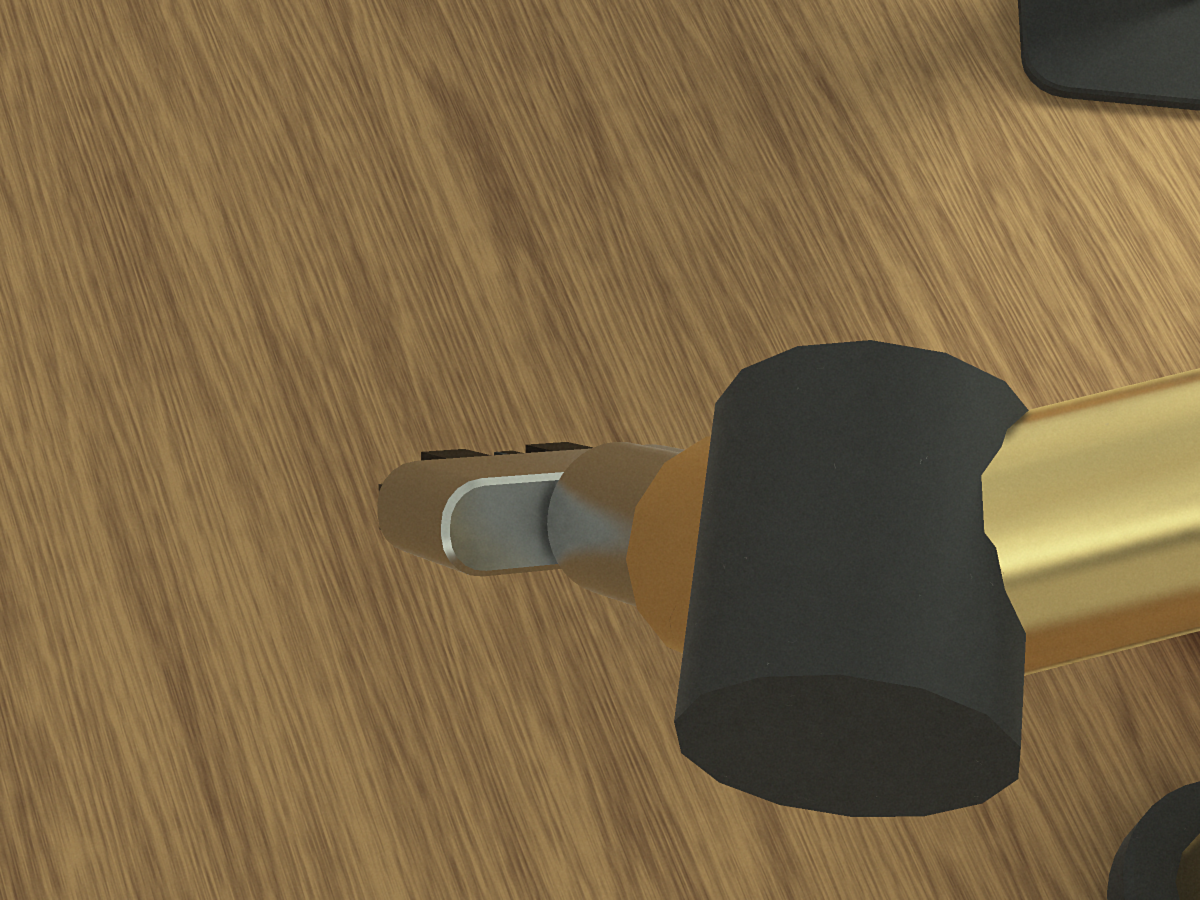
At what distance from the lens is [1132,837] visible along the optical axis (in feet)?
3.615

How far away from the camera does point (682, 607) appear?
2.090ft

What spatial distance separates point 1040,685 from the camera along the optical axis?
3.849 feet

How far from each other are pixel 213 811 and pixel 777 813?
10.85 inches

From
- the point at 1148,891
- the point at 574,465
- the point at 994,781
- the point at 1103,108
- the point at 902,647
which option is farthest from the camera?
the point at 1103,108

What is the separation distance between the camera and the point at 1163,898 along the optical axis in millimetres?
1084

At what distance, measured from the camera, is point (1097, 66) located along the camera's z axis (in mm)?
1370

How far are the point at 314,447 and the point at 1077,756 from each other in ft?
1.397

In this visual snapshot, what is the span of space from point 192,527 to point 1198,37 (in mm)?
679

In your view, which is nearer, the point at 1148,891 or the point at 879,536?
the point at 879,536

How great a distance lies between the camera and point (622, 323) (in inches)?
49.62

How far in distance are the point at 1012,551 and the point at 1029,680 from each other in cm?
60.8

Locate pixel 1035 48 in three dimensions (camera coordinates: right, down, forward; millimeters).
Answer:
(262, -242, 1373)

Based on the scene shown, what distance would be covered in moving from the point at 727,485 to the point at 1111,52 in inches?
33.79

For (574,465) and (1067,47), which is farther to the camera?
(1067,47)

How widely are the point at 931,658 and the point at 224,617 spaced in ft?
2.144

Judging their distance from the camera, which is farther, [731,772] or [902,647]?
[731,772]

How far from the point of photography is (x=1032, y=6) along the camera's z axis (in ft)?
4.557

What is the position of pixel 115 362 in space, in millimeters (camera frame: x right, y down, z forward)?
(-259, -47, 1219)

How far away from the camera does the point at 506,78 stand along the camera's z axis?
1.338 meters

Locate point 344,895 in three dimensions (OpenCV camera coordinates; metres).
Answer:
(-0.122, 0.212, 1.085)

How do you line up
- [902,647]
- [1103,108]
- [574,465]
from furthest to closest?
[1103,108], [574,465], [902,647]

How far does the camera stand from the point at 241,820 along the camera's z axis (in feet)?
3.606
